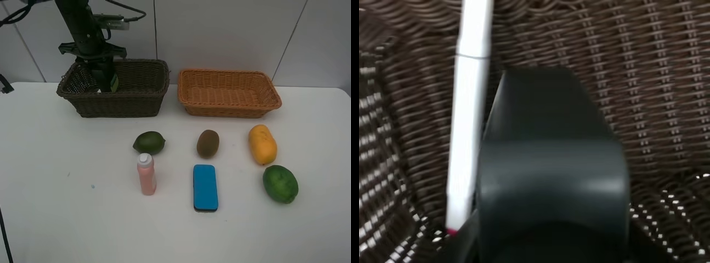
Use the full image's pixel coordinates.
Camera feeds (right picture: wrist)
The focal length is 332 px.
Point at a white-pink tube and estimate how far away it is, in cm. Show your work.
Pixel: (468, 121)
Edge pixels: (451, 113), (483, 116)
Size in the image = sqrt((483 - 451)**2 + (116 - 113)**2) = 32 px
True size ~ 1.9 cm
Depth = focal length * true size / size in the image = 332 * 1.9 / 32 = 19.7 cm
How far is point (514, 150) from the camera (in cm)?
7.7
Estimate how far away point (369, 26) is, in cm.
21.4
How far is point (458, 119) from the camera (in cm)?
20.1
